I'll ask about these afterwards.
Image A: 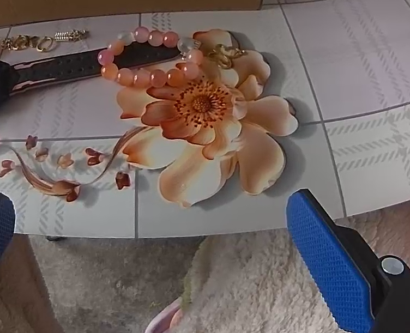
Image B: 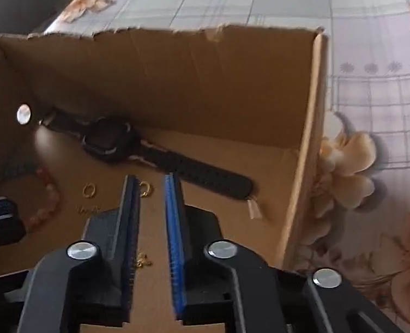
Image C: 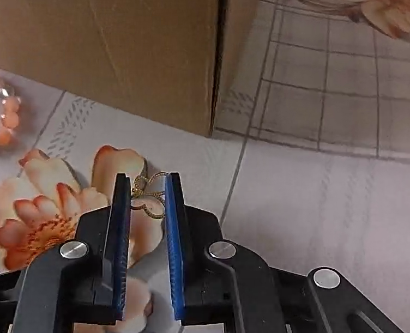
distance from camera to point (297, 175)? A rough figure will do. 0.14 metres
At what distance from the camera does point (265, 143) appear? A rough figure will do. 0.15 metres
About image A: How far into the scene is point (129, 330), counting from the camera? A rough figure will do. 0.53 metres
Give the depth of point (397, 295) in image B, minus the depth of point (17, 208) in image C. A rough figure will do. 0.03 metres
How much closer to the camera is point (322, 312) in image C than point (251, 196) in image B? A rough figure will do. 0.18 metres
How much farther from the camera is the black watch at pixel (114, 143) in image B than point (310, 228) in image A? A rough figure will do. 0.17 metres
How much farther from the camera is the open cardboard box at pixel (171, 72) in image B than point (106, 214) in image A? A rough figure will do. 0.08 metres
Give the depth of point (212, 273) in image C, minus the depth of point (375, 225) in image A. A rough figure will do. -0.08 metres
